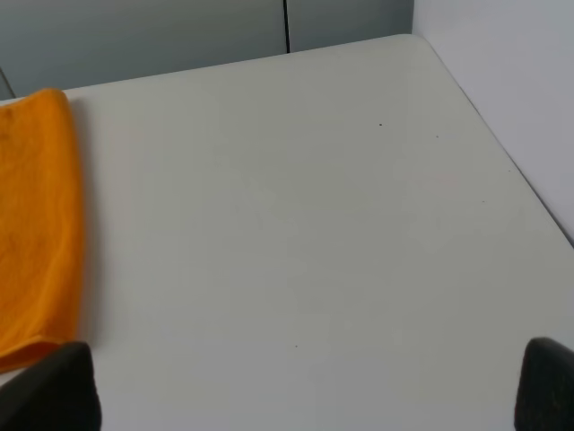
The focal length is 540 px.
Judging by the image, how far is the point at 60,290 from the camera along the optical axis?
0.432 m

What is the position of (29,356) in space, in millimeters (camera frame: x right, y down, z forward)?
(-185, 99, 394)

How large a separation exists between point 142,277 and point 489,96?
381 millimetres

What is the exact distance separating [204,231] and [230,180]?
6.6cm

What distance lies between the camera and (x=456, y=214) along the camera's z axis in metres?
0.484

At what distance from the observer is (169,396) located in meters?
0.383

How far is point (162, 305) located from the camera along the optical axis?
16.97 inches

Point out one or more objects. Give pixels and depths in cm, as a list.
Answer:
- orange towel [36,225]: 49.0 cm
- white wall [511,81]: 51.3 cm
- white table [296,206]: 49.7 cm

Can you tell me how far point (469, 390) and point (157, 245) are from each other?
0.272 meters

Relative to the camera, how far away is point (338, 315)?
419 mm

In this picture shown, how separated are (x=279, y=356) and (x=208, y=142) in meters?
0.251

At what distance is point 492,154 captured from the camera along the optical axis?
53.3 cm

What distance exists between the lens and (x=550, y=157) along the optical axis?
477 mm

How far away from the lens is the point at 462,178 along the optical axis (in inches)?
20.23

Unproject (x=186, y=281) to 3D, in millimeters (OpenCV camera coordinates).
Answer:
(-83, 52, 446)

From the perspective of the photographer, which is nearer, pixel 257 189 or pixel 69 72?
pixel 257 189

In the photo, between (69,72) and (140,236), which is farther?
(69,72)
